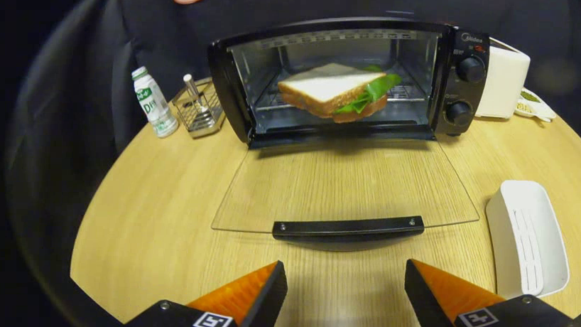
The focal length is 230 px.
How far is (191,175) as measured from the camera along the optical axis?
1.128 ft

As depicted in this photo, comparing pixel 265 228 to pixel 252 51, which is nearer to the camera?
pixel 265 228

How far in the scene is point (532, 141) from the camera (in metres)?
0.244

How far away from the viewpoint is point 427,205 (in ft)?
0.726

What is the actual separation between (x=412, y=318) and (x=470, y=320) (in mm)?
133

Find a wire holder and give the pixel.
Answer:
[199,109]

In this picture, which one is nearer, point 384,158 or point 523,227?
point 523,227

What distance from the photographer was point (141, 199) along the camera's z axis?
335mm

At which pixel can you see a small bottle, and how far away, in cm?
(154, 102), 40.8 cm

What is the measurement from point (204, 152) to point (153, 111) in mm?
183

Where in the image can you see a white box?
[502, 82]

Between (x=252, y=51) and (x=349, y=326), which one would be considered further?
(x=252, y=51)

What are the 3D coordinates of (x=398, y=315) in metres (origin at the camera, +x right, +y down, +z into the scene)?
(0.086, 0.155, 0.145)

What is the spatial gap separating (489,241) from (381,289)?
0.135 m

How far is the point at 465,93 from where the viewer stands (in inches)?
8.55

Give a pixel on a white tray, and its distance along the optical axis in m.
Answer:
(528, 237), 0.112 m

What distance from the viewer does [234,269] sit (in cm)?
21.8

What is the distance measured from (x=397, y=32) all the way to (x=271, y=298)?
0.939 ft

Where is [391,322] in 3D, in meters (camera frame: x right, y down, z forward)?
(0.079, 0.160, 0.143)

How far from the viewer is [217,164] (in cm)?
34.9

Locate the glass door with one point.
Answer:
(345, 185)

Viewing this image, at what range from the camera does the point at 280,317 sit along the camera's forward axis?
0.171 meters

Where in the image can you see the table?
(143, 242)
